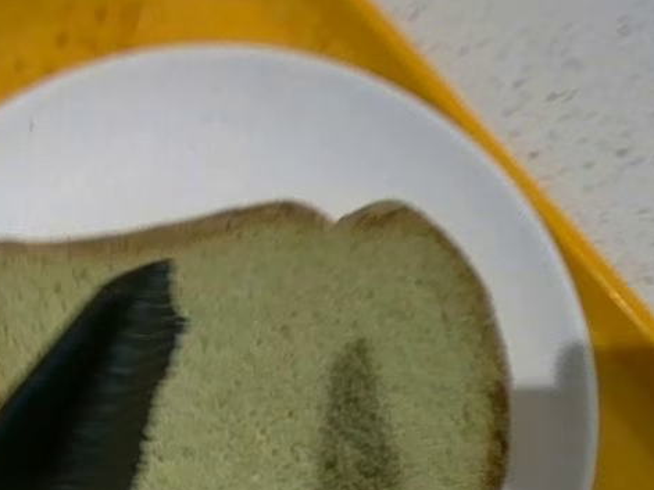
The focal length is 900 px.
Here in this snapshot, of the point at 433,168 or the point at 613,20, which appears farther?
the point at 613,20

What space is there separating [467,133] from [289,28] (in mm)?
68

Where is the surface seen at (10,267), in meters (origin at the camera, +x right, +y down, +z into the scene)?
(-0.080, 0.006, 0.231)

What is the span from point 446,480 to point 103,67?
0.478ft

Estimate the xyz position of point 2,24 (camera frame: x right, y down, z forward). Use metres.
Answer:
(-0.098, -0.065, 0.283)

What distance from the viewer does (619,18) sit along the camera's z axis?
28.2 cm

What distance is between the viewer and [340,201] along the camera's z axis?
0.798 feet

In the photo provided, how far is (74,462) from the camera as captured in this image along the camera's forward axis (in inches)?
3.41

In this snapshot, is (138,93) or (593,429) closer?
(593,429)

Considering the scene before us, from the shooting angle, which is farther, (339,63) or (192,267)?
(339,63)

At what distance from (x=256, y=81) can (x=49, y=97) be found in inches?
2.22

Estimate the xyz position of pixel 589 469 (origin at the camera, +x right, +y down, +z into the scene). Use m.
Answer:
(0.064, 0.055, 0.214)

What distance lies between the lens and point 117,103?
25.4 centimetres

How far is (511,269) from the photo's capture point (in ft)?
0.757

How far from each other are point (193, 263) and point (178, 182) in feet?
0.096

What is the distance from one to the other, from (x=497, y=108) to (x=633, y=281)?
64 millimetres

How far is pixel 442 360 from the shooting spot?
0.218 meters

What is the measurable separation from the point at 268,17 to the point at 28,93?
0.074 meters

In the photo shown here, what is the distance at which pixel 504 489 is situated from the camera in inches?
8.33

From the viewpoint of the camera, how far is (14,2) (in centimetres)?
28.5

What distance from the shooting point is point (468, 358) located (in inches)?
8.60
